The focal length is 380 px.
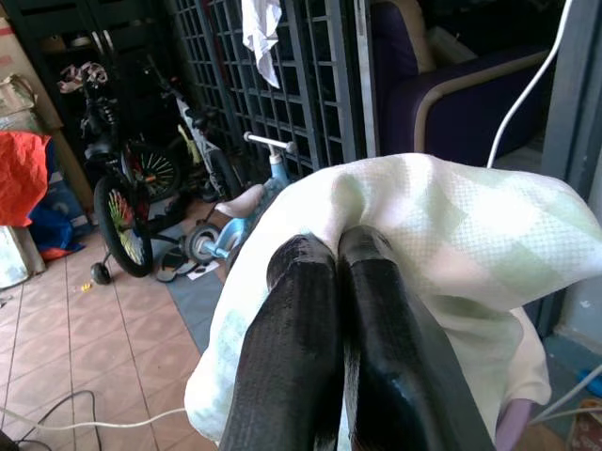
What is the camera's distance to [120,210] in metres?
1.520

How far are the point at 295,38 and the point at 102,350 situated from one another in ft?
3.992

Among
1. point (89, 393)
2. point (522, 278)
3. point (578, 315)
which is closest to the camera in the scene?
point (522, 278)

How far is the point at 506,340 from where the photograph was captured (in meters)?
0.109

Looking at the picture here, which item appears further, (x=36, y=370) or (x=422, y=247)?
(x=36, y=370)

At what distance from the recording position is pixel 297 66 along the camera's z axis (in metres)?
1.297

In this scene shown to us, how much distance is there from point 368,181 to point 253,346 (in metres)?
0.060

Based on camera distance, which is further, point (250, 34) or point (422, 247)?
point (250, 34)

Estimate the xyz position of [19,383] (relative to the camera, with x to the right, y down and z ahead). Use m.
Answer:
(-0.907, 0.519, 1.211)

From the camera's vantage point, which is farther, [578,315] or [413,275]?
[578,315]

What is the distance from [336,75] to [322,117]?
173 mm

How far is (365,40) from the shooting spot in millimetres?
1196

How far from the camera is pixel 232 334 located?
0.120 metres

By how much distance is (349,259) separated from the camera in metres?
0.078

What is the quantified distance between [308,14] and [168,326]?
1.127 meters

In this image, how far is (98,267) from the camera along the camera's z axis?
1532 mm

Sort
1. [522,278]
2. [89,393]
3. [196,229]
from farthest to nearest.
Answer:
1. [196,229]
2. [89,393]
3. [522,278]

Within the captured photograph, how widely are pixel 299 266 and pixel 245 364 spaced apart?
0.020 m

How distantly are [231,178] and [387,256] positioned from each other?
60.67 inches

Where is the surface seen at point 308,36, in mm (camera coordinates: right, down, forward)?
(19, -614, 1248)

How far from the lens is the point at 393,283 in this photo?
0.224 ft

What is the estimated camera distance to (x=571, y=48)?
0.648 metres

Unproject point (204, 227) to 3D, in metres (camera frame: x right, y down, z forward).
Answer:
(-0.391, 0.024, 1.516)
